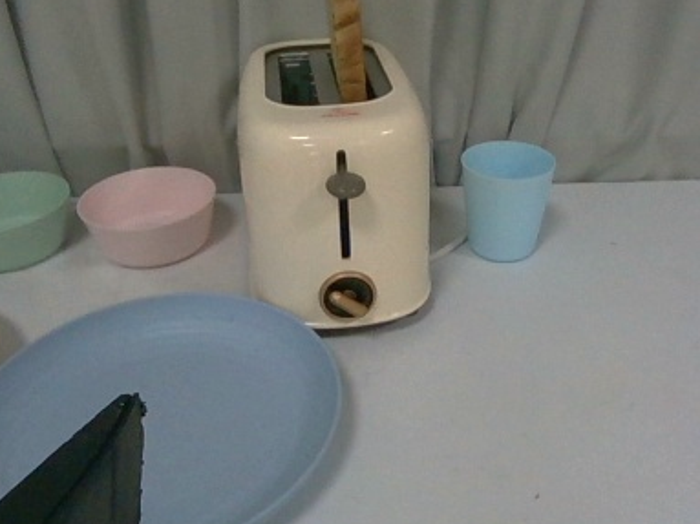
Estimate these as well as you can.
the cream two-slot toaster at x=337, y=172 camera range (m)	0.46
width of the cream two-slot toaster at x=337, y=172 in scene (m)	0.13
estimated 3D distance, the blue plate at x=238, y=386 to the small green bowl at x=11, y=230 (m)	0.25
